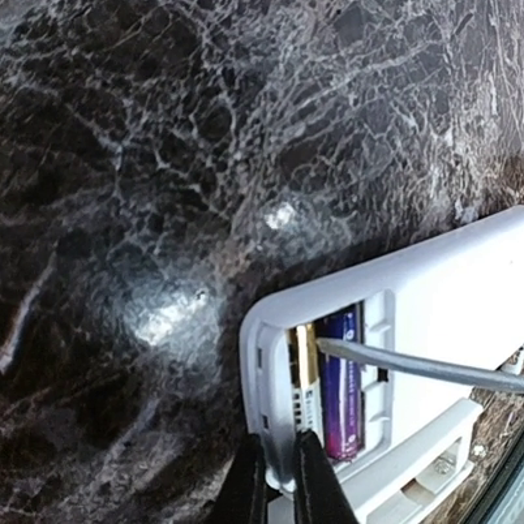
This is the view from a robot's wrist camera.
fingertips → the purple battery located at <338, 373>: 2 cm
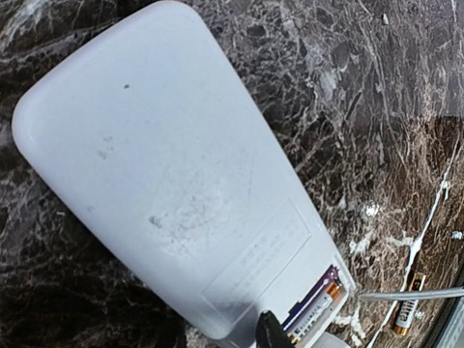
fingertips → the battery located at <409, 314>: 15 cm
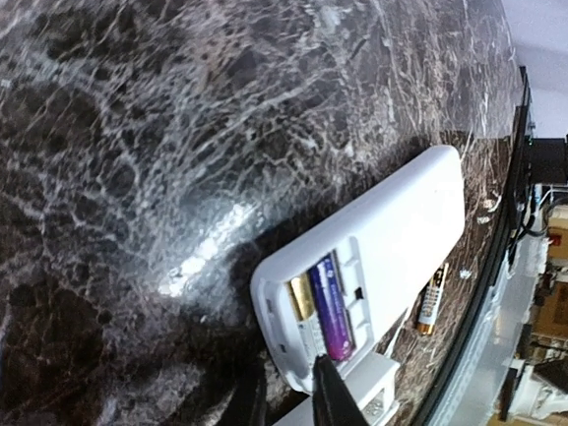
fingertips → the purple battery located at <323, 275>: 3 cm
